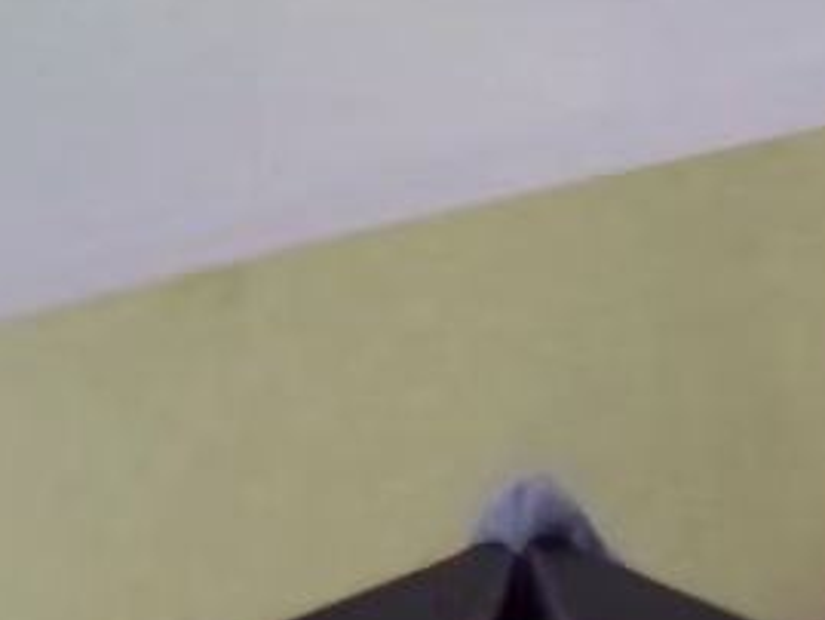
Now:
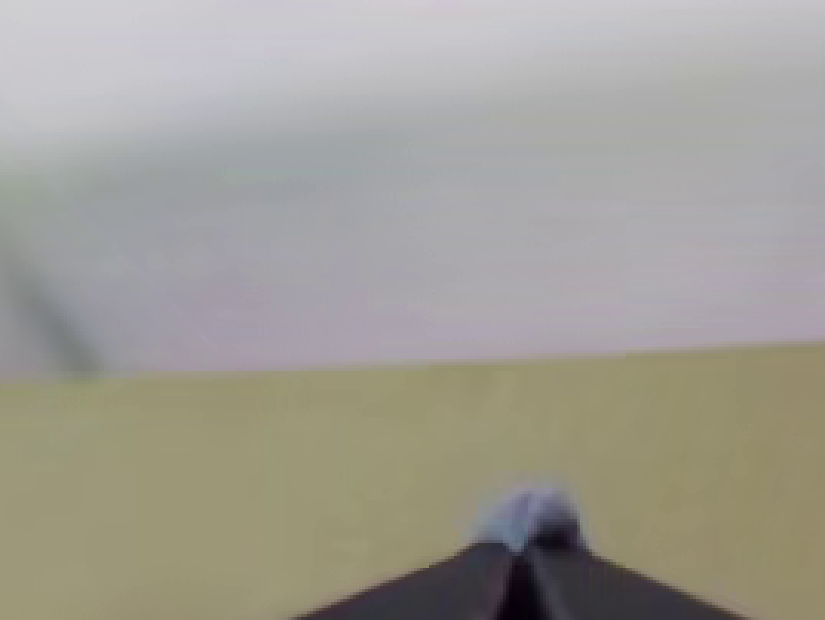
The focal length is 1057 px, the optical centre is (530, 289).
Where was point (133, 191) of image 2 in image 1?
out of view
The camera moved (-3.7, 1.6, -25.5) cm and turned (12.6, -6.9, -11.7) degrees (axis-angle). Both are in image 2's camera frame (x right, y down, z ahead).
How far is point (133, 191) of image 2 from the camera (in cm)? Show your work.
In image 1: out of view, so can't triangulate
Depth ≈ 74.6 cm
